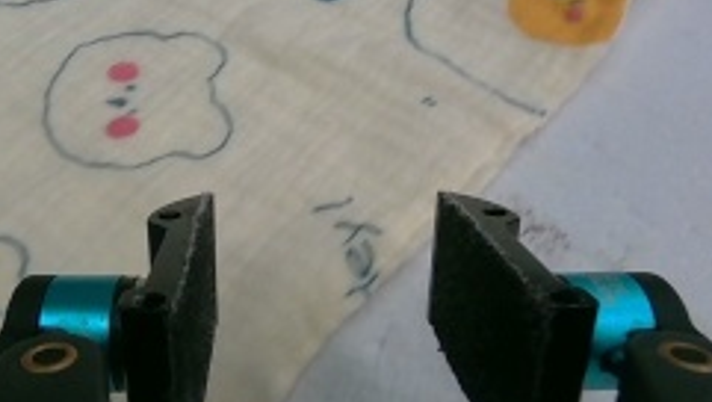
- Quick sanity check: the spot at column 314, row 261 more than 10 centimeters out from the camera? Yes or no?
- Yes.
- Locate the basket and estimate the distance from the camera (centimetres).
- No basket in view, so I can't say.
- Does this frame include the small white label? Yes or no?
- No.
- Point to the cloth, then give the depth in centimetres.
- column 75, row 48, 17.9 centimeters
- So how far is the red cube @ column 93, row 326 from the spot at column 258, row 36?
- This photo doesn't show any red cube.
